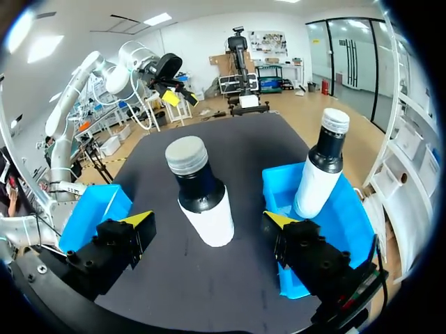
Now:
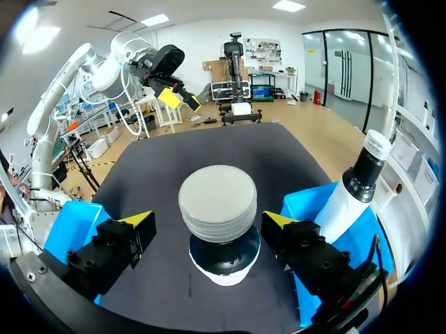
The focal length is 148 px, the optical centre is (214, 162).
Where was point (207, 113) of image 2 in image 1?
[216, 107]
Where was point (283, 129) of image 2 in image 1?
[280, 119]
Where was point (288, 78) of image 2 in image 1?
[295, 69]
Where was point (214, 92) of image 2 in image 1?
[222, 85]
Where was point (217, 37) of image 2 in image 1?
[222, 32]
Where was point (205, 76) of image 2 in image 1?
[213, 70]
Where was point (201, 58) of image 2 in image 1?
[207, 53]
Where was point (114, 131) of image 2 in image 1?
[126, 129]
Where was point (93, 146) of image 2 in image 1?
[106, 144]
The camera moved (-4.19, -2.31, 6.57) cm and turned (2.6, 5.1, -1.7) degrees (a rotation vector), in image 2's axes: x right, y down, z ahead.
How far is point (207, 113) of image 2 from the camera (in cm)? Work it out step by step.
In image 1: (216, 107)
Lens distortion: small
Corrected for the turn = (216, 107) rotated by (-2.6, -5.1, 1.7) degrees = (204, 114)
Parallax in x = 204 - 207 = -3 px, too small to triangulate
Depth ~ 300.6 cm
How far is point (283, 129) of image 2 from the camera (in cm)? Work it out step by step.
In image 1: (280, 119)
Lens distortion: too large to triangulate
Depth ~ 53.2 cm
